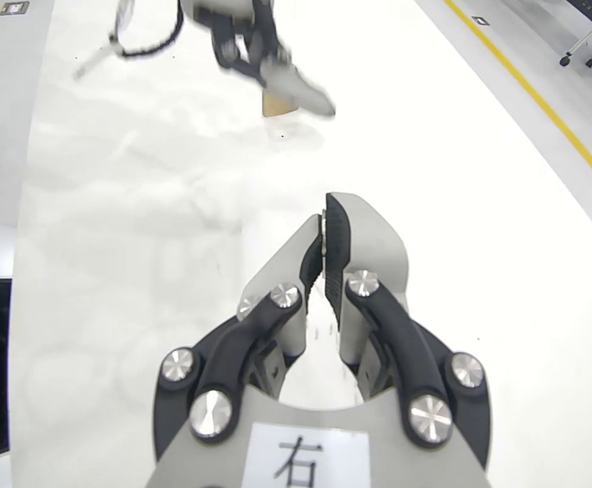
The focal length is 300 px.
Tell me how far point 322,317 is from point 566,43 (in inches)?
130.29

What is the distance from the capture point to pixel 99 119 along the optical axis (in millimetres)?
314

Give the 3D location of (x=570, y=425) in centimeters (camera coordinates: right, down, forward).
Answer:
(22.5, 15.0, 23.3)

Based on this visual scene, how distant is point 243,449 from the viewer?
58 mm

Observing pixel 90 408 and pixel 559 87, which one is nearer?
pixel 90 408

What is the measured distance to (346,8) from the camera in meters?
0.45

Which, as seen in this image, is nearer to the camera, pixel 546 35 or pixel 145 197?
pixel 145 197

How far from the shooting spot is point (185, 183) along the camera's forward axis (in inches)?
11.44

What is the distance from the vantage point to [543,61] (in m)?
1.86

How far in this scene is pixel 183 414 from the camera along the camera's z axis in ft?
0.22

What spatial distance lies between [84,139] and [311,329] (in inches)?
11.73

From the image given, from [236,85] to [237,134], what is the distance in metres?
0.08

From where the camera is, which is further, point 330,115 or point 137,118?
point 137,118

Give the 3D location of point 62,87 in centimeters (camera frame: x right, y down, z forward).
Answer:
(-27.3, -18.1, 32.8)

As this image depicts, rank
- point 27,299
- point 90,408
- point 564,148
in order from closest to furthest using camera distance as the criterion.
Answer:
point 90,408 < point 27,299 < point 564,148

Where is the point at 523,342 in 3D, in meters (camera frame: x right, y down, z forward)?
(0.202, 0.087, 0.258)

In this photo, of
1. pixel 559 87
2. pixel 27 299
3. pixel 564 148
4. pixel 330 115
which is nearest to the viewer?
pixel 330 115

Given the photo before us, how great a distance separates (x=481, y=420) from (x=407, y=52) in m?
0.50

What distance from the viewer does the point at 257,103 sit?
34.2 cm

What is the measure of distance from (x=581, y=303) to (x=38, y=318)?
19.03 inches

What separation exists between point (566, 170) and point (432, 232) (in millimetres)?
1729

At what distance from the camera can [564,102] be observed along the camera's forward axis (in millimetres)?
1680

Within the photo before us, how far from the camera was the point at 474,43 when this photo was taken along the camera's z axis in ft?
5.99
